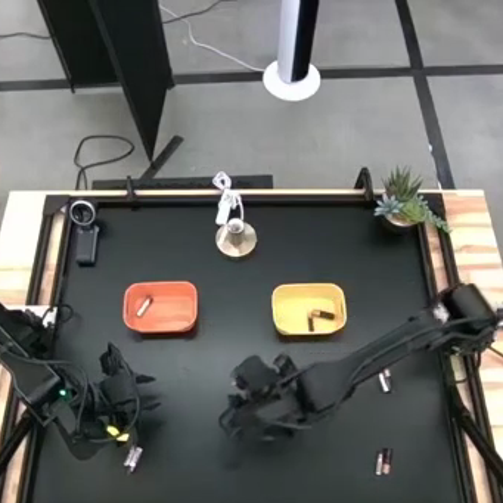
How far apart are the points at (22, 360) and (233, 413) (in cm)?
35.1
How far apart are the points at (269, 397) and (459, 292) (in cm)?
32.4
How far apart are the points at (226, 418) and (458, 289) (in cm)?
42.3
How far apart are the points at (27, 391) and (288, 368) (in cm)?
44.5
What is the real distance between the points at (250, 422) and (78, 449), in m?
0.272
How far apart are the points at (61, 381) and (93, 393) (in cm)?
8.3
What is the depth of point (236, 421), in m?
0.799
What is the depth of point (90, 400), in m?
0.812
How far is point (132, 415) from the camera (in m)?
0.853
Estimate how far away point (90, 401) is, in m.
0.811
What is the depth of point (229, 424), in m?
0.791
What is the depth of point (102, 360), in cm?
89.9
